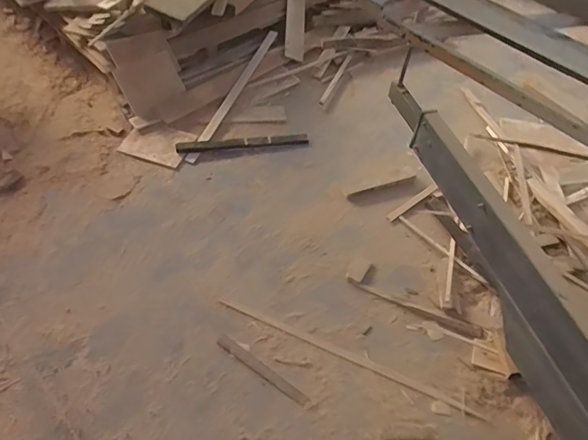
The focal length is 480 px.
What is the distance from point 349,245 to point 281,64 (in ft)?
3.982

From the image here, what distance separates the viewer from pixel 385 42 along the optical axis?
108.57 inches

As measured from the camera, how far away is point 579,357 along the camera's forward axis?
4.279 ft

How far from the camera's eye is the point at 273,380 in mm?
1542

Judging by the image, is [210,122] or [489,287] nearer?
[489,287]

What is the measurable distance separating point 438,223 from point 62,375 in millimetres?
1472

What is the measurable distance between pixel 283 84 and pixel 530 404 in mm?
1841

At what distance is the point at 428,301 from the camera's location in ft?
5.782

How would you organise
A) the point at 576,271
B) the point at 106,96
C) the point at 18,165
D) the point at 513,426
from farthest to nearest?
the point at 106,96, the point at 18,165, the point at 576,271, the point at 513,426

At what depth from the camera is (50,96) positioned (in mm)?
2521

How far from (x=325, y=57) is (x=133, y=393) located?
197.8cm

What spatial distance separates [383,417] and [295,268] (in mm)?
613

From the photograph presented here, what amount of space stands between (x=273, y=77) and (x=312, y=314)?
1372 millimetres

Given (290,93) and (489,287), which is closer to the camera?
(489,287)

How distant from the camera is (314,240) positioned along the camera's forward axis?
1.903 m

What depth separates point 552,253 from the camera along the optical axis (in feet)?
6.135

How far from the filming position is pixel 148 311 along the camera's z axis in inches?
65.70

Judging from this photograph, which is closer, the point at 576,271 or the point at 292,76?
the point at 576,271

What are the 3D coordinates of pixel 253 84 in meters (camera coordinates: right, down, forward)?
(-0.207, -0.703, 2.456)

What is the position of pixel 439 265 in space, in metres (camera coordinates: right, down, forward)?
(0.568, 0.176, 1.850)

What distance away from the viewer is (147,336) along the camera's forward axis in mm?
1612

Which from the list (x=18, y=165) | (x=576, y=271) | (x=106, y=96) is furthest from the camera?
(x=106, y=96)

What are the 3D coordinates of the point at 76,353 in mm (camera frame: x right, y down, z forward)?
(-713, 438, 1556)
